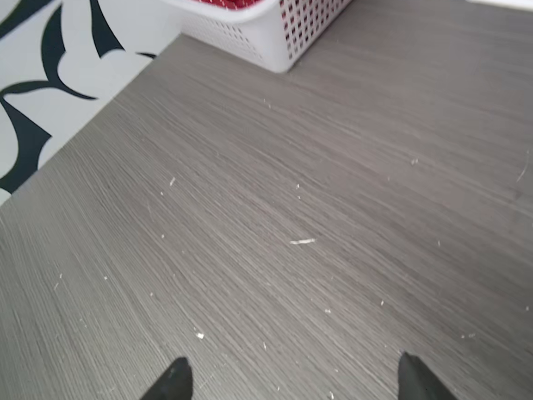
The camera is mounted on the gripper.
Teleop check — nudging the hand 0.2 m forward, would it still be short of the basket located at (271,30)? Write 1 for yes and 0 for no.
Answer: 1
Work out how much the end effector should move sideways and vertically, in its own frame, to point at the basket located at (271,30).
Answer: Left 0.023 m / up 0.082 m
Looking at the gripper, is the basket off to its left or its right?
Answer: Left
